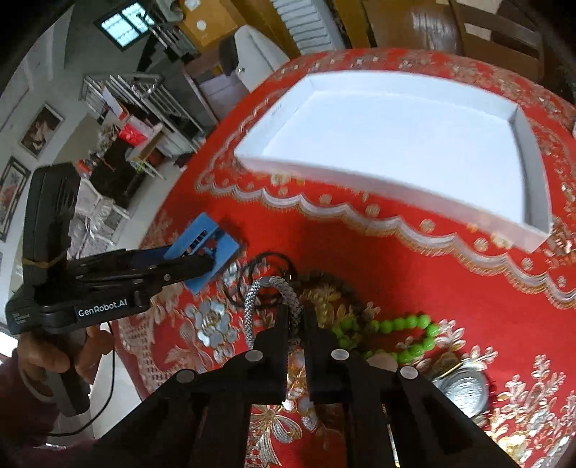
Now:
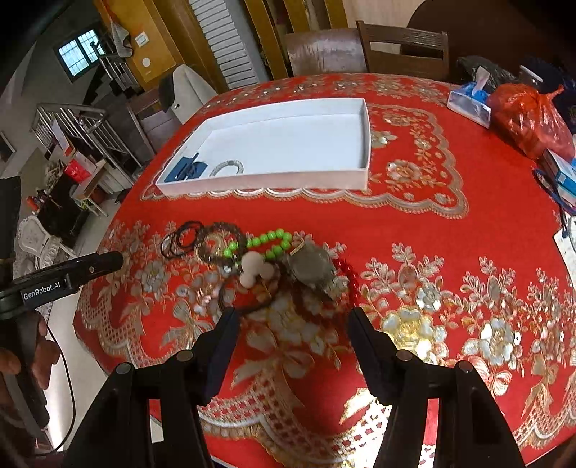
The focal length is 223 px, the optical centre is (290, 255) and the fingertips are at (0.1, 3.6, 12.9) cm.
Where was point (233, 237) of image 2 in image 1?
[346, 305]
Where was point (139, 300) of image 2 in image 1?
[192, 349]
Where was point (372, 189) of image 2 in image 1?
[533, 262]
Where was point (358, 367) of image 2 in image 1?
out of view
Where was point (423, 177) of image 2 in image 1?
[573, 250]
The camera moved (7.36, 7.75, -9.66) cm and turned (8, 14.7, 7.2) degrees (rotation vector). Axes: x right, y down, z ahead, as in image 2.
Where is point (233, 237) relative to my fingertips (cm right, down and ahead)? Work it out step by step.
Same point in image 1: (346, 305)
Lens distortion: small
Without the rotation = (346, 305) rotated by (-8, -14.7, -7.2) degrees = (297, 333)
Shift in y = 333 − 237 = 96 px
Pixels from centre = 333 − 255 = 78 px
Depth = (focal length × move down − pixels from centre × move ahead) / shift = (223 × 7.75 − 78 × (-9.66)) / 96 = (1728.25 − (-753.48)) / 96 = 2481.73 / 96 = 25.9 cm
Right of the camera = (x − centre x) × depth / focal length = (233 − 290) × 25.9 / 223 = -6.6 cm
Down from the camera = (y − centre y) × depth / focal length = (237 − 255) × 25.9 / 223 = -2.1 cm
From the fingertips = (right, down, depth) − fingertips = (-6.6, -2.1, 25.9) − (0.1, 3.6, 12.9) = (-6.7, -5.7, 13.0) cm
Between the fingers? no
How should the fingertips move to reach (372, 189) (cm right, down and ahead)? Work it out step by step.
Same point in image 1: (533, 262)
Lens distortion: noticeable, but triangulation still works here
Without the rotation = (533, 262) rotated by (-8, -14.7, -7.2) degrees = (435, 267)
Shift in y = 267 − 189 = 78 px
Pixels from centre = 267 − 255 = 12 px
Depth = (focal length × move down − pixels from centre × move ahead) / shift = (223 × 7.75 − 12 × (-9.66)) / 78 = (1728.25 − (-115.92)) / 78 = 1844.17 / 78 = 23.6 cm
Right of the camera ≈ 9.5 cm
Down from the camera ≈ -7.6 cm
From the fingertips = (right, down, depth) − fingertips = (9.5, -7.6, 23.6) − (0.1, 3.6, 12.9) = (9.4, -11.2, 10.7) cm
Between the fingers? no
